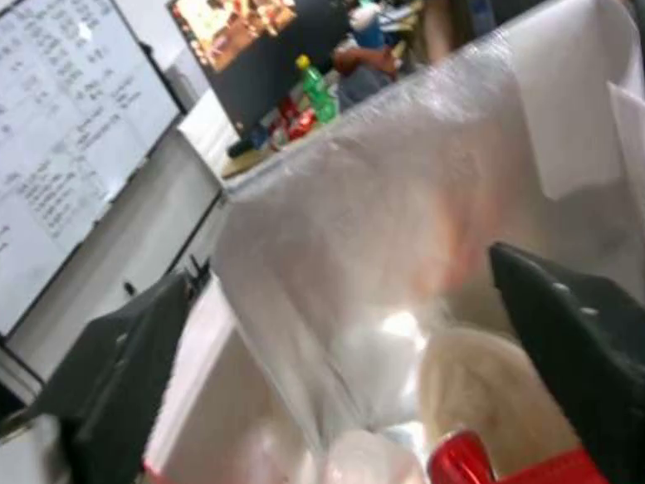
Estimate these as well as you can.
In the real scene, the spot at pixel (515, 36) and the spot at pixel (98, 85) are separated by 2.57 metres, point to point.
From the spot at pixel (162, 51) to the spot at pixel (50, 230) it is 1.18 metres.
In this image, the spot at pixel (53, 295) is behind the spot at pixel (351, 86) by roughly 1.00 metres.
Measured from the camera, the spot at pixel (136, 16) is 2.57 metres away.
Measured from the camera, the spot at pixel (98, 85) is 2.31 metres away.
